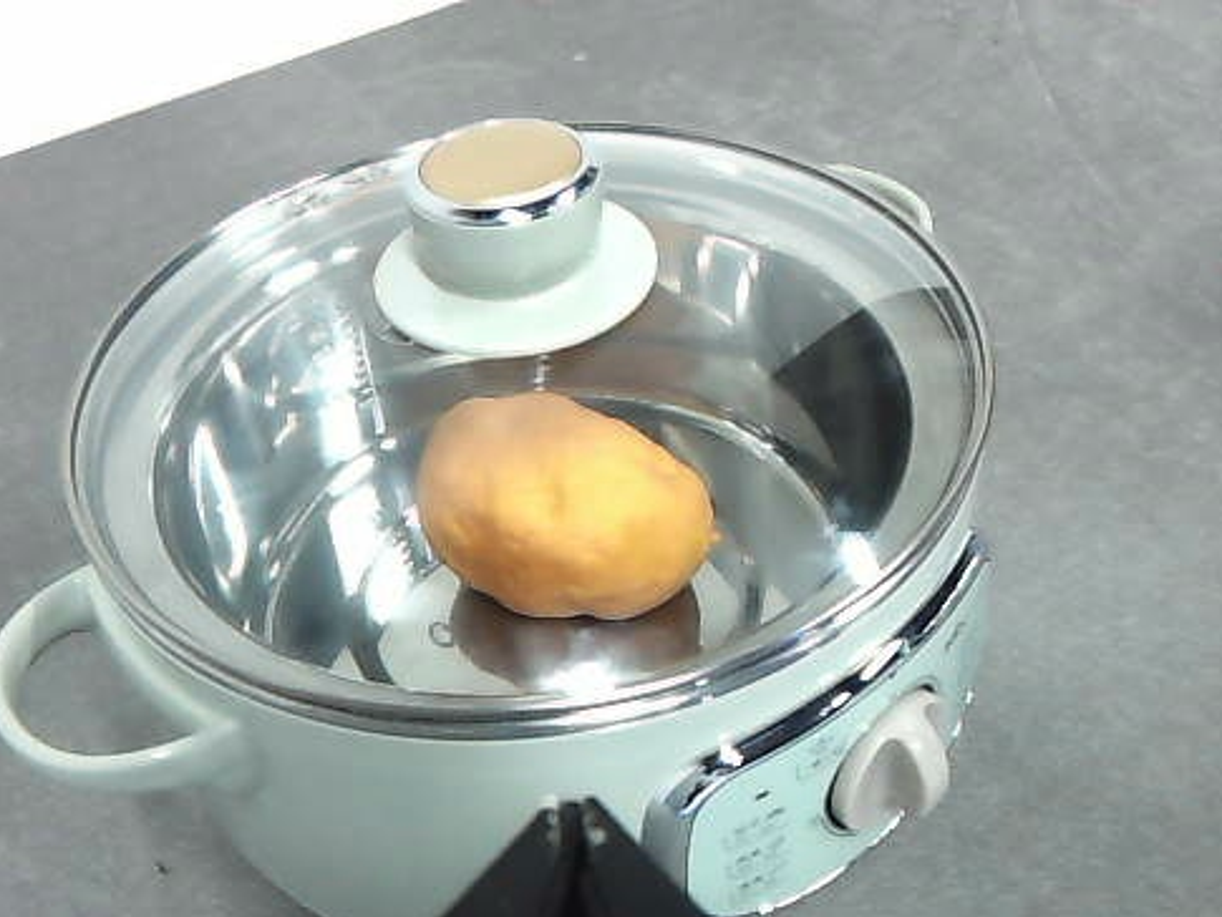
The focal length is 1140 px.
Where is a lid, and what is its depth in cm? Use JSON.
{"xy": [759, 316], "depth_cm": 35.0}
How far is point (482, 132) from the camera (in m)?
0.268
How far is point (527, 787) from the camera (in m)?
0.241
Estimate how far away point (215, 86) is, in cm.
73.1
